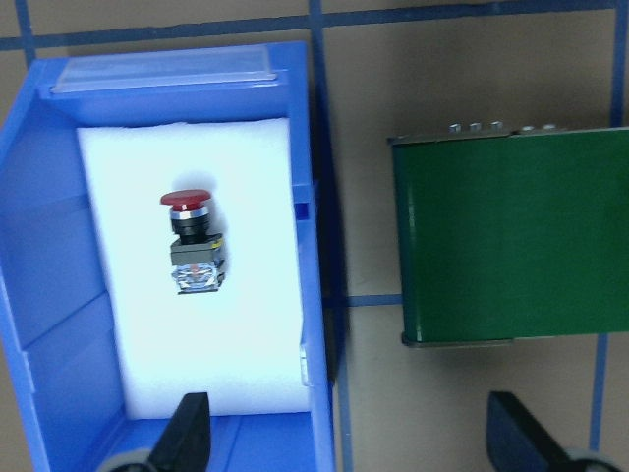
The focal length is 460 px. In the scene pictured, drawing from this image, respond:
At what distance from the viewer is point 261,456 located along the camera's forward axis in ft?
1.159

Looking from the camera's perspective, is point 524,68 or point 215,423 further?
point 215,423

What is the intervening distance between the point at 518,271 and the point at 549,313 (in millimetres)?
41

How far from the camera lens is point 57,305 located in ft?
1.063

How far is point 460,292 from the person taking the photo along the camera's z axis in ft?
1.108

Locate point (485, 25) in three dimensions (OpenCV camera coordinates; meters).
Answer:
(0.131, -0.167, 0.356)

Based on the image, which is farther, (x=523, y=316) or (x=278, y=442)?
(x=278, y=442)

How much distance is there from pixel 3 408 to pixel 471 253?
45.7 centimetres

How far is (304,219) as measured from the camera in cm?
28.4

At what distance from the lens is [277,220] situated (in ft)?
1.190

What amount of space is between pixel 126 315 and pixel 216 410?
4.50 inches

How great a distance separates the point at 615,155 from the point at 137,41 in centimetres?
36.6

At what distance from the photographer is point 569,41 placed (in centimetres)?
35.8

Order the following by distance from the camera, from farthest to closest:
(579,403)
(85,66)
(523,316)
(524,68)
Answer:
(579,403)
(524,68)
(523,316)
(85,66)

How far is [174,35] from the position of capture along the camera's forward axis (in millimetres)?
362

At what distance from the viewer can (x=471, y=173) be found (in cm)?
31.7

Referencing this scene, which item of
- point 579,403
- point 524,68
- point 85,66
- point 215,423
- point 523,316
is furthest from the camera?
point 579,403

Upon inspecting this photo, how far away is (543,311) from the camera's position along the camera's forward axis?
1.107ft

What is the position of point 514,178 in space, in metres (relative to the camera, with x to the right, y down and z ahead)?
(0.137, -0.041, 0.316)

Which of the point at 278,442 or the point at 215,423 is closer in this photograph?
the point at 278,442

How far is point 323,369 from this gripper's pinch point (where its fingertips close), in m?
0.151

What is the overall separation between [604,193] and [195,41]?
0.326 metres

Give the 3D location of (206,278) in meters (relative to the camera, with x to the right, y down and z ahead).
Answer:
(-0.085, 0.032, 0.353)

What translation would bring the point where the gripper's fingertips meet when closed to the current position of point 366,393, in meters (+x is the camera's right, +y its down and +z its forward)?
(0.034, 0.090, 0.270)

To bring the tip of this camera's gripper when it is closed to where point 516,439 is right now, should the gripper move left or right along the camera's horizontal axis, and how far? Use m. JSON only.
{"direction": "right", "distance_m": 0.042}

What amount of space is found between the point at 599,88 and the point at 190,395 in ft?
1.268

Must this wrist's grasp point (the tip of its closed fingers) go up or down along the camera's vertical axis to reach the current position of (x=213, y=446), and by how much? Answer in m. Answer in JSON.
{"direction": "down", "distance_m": 0.110}
